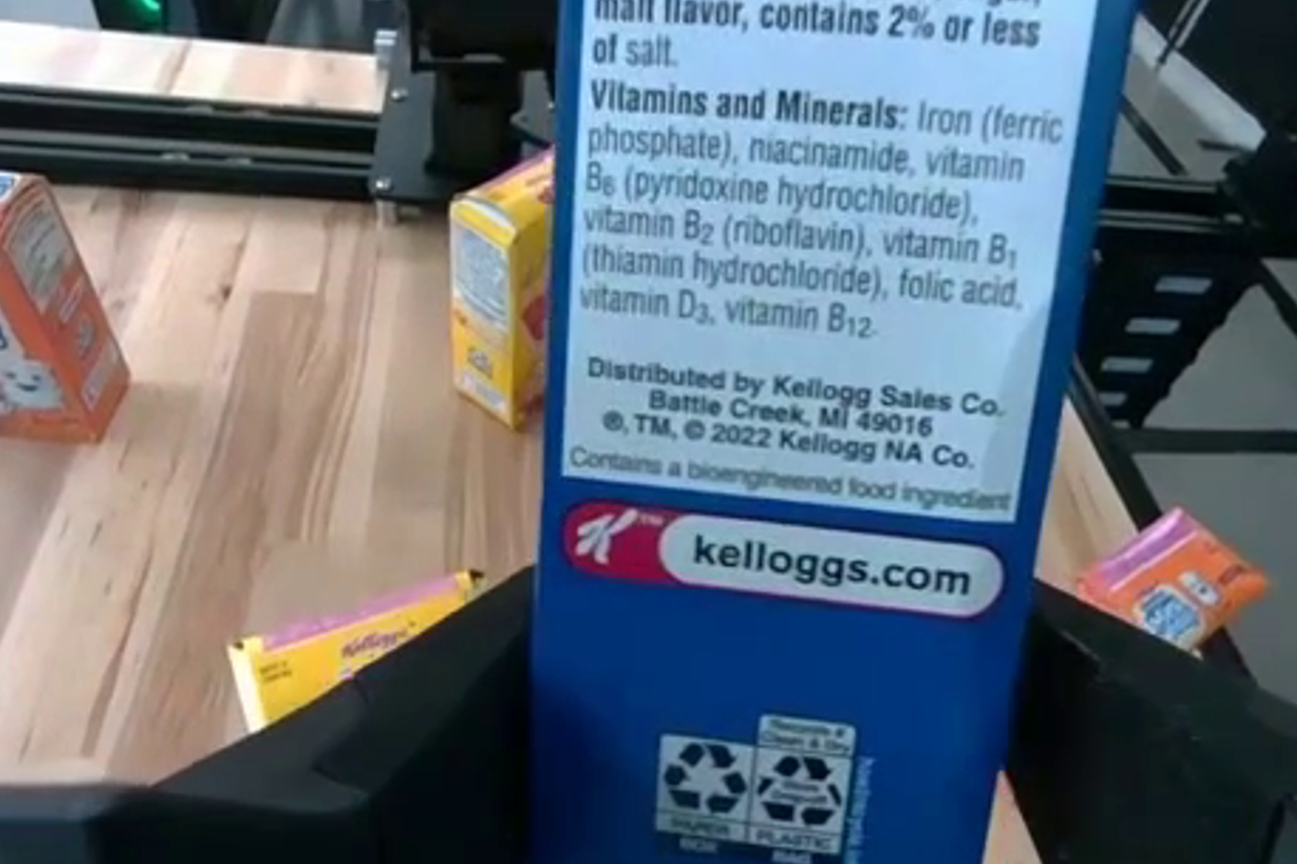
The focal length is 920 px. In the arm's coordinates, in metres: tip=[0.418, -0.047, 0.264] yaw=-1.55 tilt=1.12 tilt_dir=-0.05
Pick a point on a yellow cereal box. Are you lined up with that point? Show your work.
Yellow cereal box: pixel (290, 664)
Spot straight below the gripper: (781, 609)
Error right in the picture ~ -0.103 m
Error up in the picture ~ 0.067 m (measured in the arm's xy plane; from this camera angle, the point appears below the landing spot)
Picture right, in the arm's axes = (cos(yaw), sin(yaw)) = (cos(-1.55), sin(-1.55)) = (0.021, -1.000)
Picture up, in the arm's axes = (-sin(yaw), cos(yaw)) = (1.000, 0.021)
Move = error right * picture right + error up * picture up = -0.103 * (0.021, -1.000) + 0.067 * (1.000, 0.021) = (0.065, 0.104) m
Goal = tip + move = (0.418, -0.047) + (0.065, 0.104) = (0.483, 0.057) m
Distance to move = sqrt(0.065**2 + 0.104**2) = 0.123 m
Lined up (within 0.02 m)? 0.123 >= 0.02, so no
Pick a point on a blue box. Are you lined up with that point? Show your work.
Blue box: pixel (825, 211)
Spot straight below the gripper: (781, 609)
Error right in the picture ~ -0.008 m (measured in the arm's xy plane; from this camera angle, the point appears right of the landing spot)
Error up in the picture ~ -0.001 m
Picture right, in the arm's axes = (cos(yaw), sin(yaw)) = (cos(-1.55), sin(-1.55)) = (0.021, -1.000)
Picture up, in the arm's axes = (-sin(yaw), cos(yaw)) = (1.000, 0.021)
Move = error right * picture right + error up * picture up = -0.008 * (0.021, -1.000) + (-0.001) * (1.000, 0.021) = (-0.001, 0.008) m
Goal = tip + move = (0.418, -0.047) + (-0.001, 0.008) = (0.417, -0.039) m
Distance to move = sqrt((-0.001)**2 + 0.008**2) = 0.008 m
Lined up (within 0.02 m)? 0.008 < 0.02, so yes
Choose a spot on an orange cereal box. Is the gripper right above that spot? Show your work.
Orange cereal box: pixel (1179, 584)
Spot straight below the gripper: (781, 609)
Error right in the picture ~ 0.180 m
Error up in the picture ~ 0.126 m
Picture right, in the arm's axes = (cos(yaw), sin(yaw)) = (cos(-1.55), sin(-1.55)) = (0.021, -1.000)
Picture up, in the arm's axes = (-sin(yaw), cos(yaw)) = (1.000, 0.021)
Move = error right * picture right + error up * picture up = 0.180 * (0.021, -1.000) + 0.126 * (1.000, 0.021) = (0.130, -0.177) m
Goal = tip + move = (0.418, -0.047) + (0.130, -0.177) = (0.548, -0.224) m
Distance to move = sqrt(0.130**2 + (-0.177)**2) = 0.220 m
Lined up (within 0.02 m)? 0.220 >= 0.02, so no
